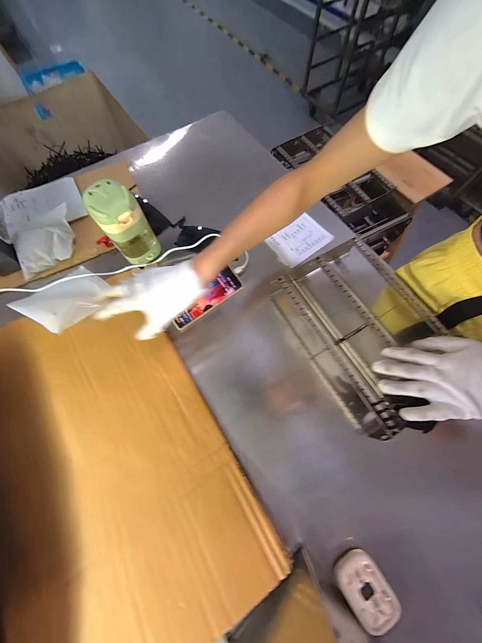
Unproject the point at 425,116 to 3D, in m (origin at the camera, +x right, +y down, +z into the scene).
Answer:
(0.160, -0.178, 0.196)

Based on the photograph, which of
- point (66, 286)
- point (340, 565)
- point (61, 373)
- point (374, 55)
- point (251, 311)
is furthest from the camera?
point (374, 55)

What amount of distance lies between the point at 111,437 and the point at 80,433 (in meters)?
0.05

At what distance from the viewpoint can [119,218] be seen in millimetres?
381

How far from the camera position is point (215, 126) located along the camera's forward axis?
2.139 feet

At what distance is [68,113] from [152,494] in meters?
1.80

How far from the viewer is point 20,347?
421 millimetres

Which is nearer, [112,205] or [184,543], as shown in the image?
[184,543]

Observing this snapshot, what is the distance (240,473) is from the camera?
1.172 ft

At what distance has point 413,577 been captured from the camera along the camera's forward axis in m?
0.80

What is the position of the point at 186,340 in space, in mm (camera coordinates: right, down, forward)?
(-137, 48, 564)

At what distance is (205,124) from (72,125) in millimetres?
1149

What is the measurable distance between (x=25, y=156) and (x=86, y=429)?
1.61 metres

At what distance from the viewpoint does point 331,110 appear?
5.857 ft

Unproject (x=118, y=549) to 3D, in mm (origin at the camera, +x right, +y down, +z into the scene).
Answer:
(-174, 325, 322)

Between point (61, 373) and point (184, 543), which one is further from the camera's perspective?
point (61, 373)

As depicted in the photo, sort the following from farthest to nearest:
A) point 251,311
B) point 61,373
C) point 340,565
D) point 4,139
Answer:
point 4,139, point 251,311, point 61,373, point 340,565

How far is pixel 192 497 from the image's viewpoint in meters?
0.35

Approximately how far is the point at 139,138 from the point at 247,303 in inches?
62.27

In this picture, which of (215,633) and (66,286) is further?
(66,286)

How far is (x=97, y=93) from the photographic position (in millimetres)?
1199

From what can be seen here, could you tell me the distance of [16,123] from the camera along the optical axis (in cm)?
112.3

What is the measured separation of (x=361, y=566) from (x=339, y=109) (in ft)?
8.44
